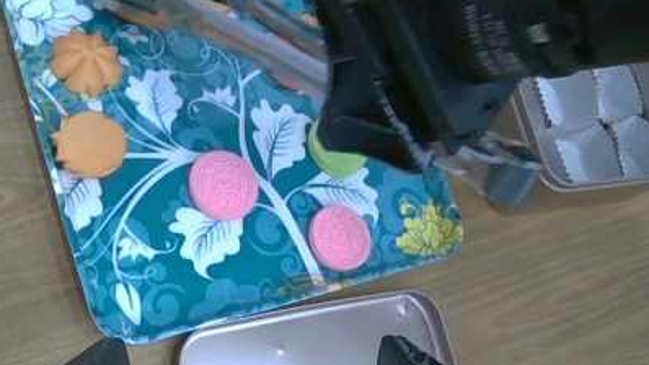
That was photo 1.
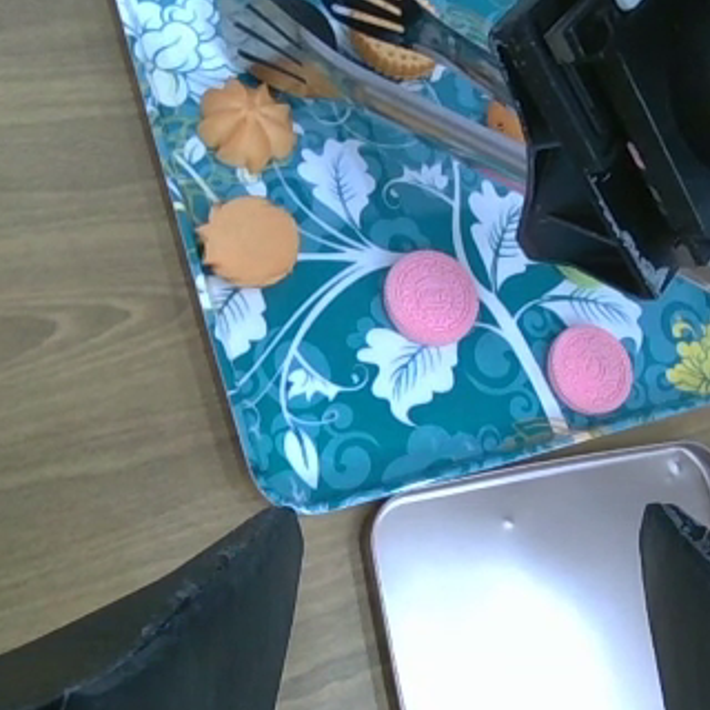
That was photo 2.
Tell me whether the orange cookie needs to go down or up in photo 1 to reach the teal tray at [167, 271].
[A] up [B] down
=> [B]
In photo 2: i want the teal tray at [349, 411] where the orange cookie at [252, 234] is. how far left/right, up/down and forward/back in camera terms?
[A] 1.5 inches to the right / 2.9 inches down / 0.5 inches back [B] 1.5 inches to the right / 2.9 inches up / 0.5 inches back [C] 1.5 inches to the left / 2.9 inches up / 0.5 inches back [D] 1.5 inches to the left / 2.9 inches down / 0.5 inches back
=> [C]
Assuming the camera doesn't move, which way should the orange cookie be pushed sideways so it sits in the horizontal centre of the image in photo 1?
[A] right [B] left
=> [A]
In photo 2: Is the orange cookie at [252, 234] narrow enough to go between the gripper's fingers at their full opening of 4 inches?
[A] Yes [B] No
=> [A]
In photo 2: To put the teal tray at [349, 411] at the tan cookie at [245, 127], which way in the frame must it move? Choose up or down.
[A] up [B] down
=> [A]
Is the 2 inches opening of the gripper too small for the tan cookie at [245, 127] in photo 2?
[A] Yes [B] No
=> [B]
